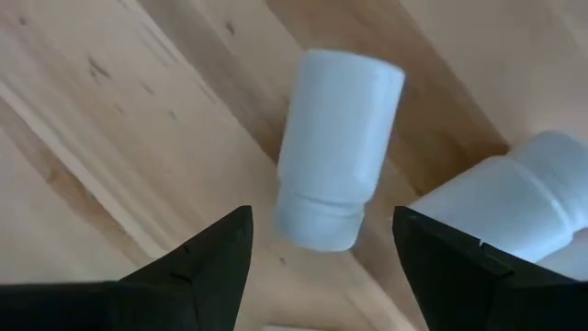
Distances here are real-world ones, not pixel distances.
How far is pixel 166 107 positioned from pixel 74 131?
52mm

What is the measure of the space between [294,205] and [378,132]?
0.040 meters

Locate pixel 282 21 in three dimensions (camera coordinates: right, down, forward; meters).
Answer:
(-0.007, -0.063, 0.130)

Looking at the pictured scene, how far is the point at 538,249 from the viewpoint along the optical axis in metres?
0.103

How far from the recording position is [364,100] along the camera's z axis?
10.2 cm

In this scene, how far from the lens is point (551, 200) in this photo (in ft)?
0.325

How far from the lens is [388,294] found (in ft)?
0.492

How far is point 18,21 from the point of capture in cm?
14.2

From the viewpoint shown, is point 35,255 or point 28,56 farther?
point 35,255

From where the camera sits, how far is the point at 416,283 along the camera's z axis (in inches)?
3.50

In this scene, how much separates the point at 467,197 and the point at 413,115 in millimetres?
42

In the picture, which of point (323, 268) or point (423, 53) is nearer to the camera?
point (423, 53)

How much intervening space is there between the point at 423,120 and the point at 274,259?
0.322ft

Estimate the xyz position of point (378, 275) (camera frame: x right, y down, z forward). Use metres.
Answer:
(0.040, 0.055, 0.148)

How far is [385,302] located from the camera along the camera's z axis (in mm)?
151

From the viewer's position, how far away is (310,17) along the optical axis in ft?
0.422

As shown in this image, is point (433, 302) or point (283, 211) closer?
point (433, 302)

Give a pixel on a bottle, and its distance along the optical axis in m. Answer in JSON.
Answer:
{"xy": [337, 146], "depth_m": 0.104}
